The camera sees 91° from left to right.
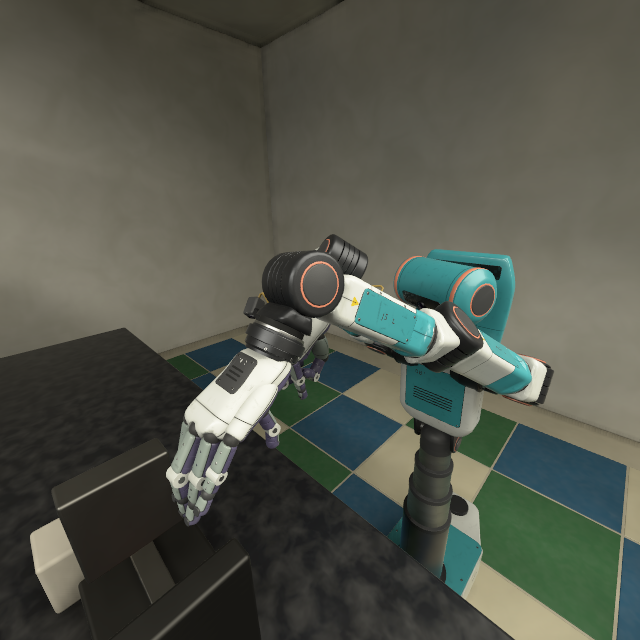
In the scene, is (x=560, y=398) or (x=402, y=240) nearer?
(x=560, y=398)

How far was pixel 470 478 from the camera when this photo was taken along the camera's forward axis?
1873 millimetres

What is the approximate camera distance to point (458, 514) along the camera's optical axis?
1423 millimetres

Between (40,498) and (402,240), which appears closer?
(40,498)

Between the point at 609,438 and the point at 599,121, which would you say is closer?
the point at 599,121

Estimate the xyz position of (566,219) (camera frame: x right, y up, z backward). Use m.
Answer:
(1.623, 0.662, -2.076)

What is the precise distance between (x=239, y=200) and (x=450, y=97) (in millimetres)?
2416

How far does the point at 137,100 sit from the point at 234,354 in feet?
8.337

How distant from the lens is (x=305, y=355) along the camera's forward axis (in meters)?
0.460

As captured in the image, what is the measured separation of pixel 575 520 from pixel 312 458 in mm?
1430

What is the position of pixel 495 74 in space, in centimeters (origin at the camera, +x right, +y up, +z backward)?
(119.0, 166.4, -213.8)

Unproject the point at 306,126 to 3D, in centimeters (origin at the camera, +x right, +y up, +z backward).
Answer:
(-14.4, 207.0, -337.3)

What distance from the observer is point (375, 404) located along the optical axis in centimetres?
257.2

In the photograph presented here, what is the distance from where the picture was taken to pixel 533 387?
2.170 ft

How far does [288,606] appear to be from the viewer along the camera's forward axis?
1.869 ft

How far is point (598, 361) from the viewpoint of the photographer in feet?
7.065

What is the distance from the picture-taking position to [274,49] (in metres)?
3.404

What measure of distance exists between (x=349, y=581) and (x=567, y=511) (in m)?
1.716

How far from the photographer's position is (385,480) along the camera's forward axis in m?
1.869

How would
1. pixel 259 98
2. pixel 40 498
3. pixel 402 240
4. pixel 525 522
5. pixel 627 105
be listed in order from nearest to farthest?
pixel 40 498 → pixel 525 522 → pixel 627 105 → pixel 402 240 → pixel 259 98

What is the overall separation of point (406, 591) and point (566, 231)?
237.3 centimetres

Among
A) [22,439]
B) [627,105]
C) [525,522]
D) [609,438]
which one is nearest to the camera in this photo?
[22,439]

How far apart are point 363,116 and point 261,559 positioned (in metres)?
3.291
